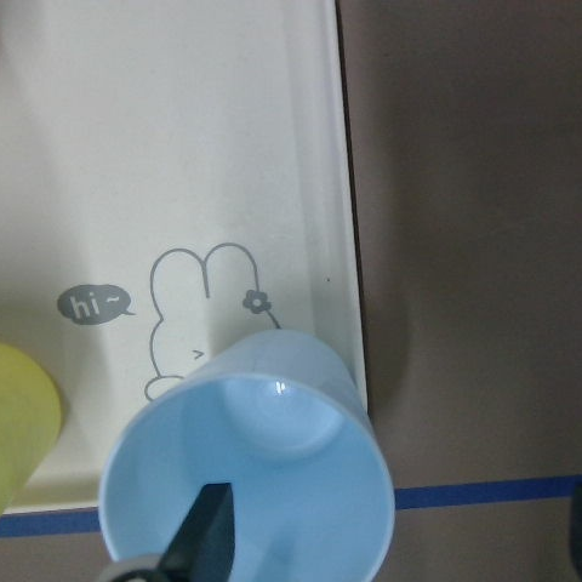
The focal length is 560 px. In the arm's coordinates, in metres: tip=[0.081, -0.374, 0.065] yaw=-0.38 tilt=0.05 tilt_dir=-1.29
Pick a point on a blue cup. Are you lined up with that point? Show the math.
Blue cup: at (270, 421)
Spot straight below the gripper: (389, 403)
Error right in the picture ≈ -0.049 m
Error up in the picture ≈ -0.004 m
Picture right, in the arm's axes = (cos(yaw), sin(yaw)) = (cos(-0.38), sin(-0.38)) = (0.929, -0.371)
Picture up, in the arm's axes = (-sin(yaw), cos(yaw)) = (0.371, 0.929)
Move = error right * picture right + error up * picture up = -0.049 * (0.929, -0.371) + (-0.004) * (0.371, 0.929) = (-0.047, 0.014) m
Target = tip + move = (0.081, -0.374) + (-0.047, 0.014) = (0.034, -0.360) m
Length of the move = sqrt((-0.047)^2 + 0.014^2) = 0.049 m
Lined up (within 0.02 m)? 0.049 >= 0.02, so no
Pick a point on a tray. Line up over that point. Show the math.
Tray: at (163, 217)
Spot straight below the gripper: (389, 403)
Error right in the picture ≈ -0.086 m
Error up in the picture ≈ 0.080 m
Picture right, in the arm's axes = (cos(yaw), sin(yaw)) = (cos(-0.38), sin(-0.38)) = (0.929, -0.371)
Picture up, in the arm's axes = (-sin(yaw), cos(yaw)) = (0.371, 0.929)
Move = error right * picture right + error up * picture up = -0.086 * (0.929, -0.371) + 0.080 * (0.371, 0.929) = (-0.050, 0.106) m
Target = tip + move = (0.081, -0.374) + (-0.050, 0.106) = (0.031, -0.268) m
Length of the move = sqrt((-0.050)^2 + 0.106^2) = 0.117 m
Lined up to begin with (within 0.02 m)? 0.117 >= 0.02, so no
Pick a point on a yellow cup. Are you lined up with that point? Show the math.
Yellow cup: at (15, 394)
Spot straight below the gripper: (389, 403)
Error right in the picture ≈ -0.132 m
Error up in the picture ≈ 0.020 m
Picture right, in the arm's axes = (cos(yaw), sin(yaw)) = (cos(-0.38), sin(-0.38)) = (0.929, -0.371)
Picture up, in the arm's axes = (-sin(yaw), cos(yaw)) = (0.371, 0.929)
Move = error right * picture right + error up * picture up = -0.132 * (0.929, -0.371) + 0.020 * (0.371, 0.929) = (-0.115, 0.068) m
Target = tip + move = (0.081, -0.374) + (-0.115, 0.068) = (-0.034, -0.306) m
Length of the move = sqrt((-0.115)^2 + 0.068^2) = 0.134 m
Lined up (within 0.02 m)? 0.134 >= 0.02, so no
